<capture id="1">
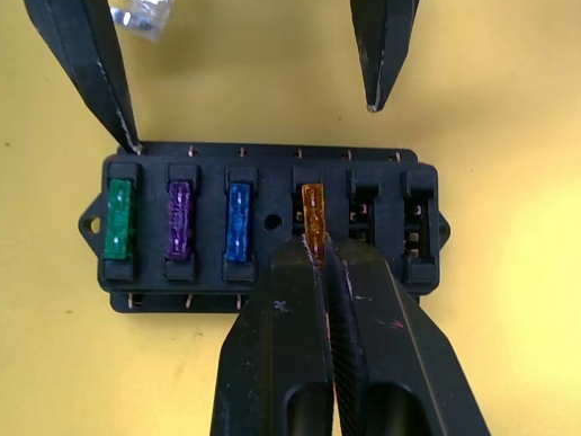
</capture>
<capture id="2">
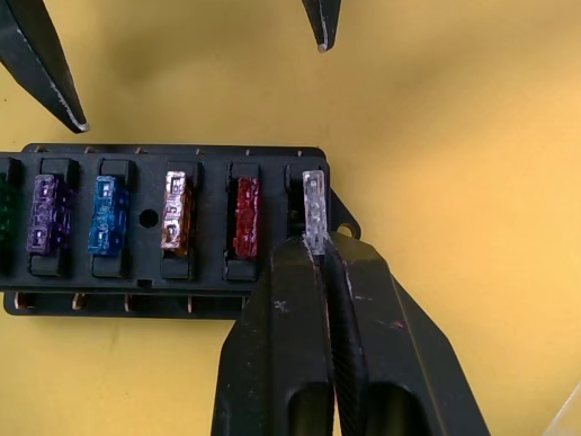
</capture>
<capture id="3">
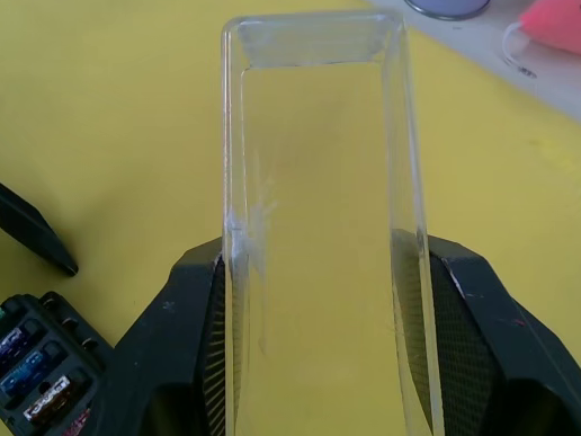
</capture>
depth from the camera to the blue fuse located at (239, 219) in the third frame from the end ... 12.1 centimeters
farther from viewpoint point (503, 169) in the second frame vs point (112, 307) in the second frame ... Point (503, 169) in the second frame
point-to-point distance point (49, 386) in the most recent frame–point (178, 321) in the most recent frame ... 14.1 centimeters
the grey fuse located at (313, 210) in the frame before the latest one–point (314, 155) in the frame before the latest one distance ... 2.1 centimeters
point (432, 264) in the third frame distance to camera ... 8.2 centimeters
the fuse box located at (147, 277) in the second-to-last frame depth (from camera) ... 10.9 centimeters
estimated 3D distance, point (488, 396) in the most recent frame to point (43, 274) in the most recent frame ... 21.3 centimeters
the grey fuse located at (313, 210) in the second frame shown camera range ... 10.8 centimeters
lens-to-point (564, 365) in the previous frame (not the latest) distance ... 13.4 centimeters
